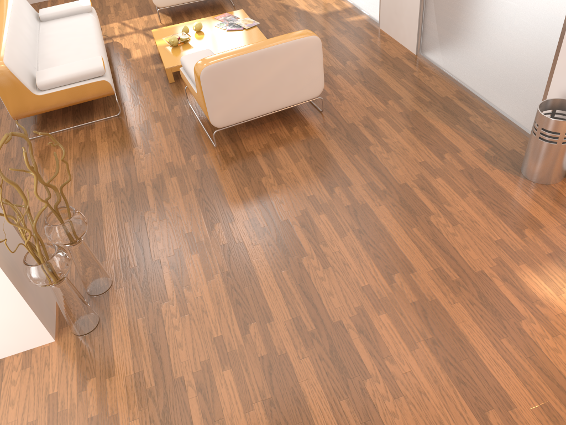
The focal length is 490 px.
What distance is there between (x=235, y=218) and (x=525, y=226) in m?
1.68

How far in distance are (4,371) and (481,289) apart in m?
2.40

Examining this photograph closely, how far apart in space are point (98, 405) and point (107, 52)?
13.3ft

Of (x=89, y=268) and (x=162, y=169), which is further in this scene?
(x=162, y=169)

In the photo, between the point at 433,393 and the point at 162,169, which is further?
the point at 162,169

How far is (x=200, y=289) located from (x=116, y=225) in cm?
84

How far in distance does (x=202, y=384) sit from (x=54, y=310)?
3.22ft

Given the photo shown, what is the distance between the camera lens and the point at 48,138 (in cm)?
402

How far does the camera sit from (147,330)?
8.21 ft

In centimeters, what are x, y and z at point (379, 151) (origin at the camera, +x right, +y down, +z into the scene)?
(67, -42, 341)

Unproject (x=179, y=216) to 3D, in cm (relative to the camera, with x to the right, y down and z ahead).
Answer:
(-66, 3, 313)

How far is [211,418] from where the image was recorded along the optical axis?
2.12 metres

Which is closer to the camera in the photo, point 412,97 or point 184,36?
point 412,97

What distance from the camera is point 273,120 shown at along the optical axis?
12.6ft

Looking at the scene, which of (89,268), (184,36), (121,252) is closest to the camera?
(89,268)

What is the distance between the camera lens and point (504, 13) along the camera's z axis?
323 cm

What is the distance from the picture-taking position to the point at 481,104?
370 centimetres

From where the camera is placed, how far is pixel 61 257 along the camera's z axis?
2.22m

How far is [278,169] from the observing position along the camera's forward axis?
3.38m

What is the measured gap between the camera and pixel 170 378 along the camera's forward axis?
2.29 metres

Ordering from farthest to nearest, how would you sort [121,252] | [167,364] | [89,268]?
[121,252] → [89,268] → [167,364]

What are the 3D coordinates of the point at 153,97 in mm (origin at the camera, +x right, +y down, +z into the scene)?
(-1146, -1018, 4351)

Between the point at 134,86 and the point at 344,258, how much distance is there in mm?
2895
